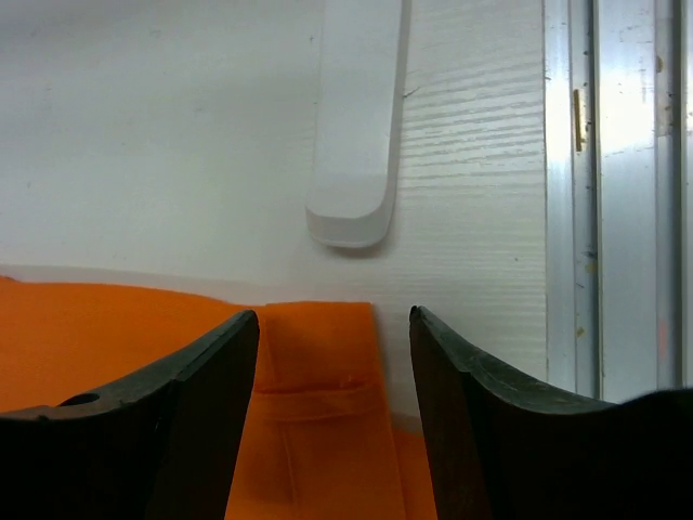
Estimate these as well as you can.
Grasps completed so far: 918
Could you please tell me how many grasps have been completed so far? So far, 918 grasps have been completed.
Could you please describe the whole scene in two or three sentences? A piece of orange fabric with visible seams lies on a pale surface with a faint wood-grain texture, between two dark gripper fingers. Above it is a long white bar with a rounded end. Along the right side run silvery metal rails with grooves that hold a little debris.
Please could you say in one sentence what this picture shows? The picture shows a gripper's two dark fingers over an orange piece of fabric on a pale surface, near a white bar and some metal rails.
The metal track @ 623,195 is how far from the camera? Use cm. Roughly is fine. Number only. 16
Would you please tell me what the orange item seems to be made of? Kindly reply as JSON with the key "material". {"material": "fabric"}
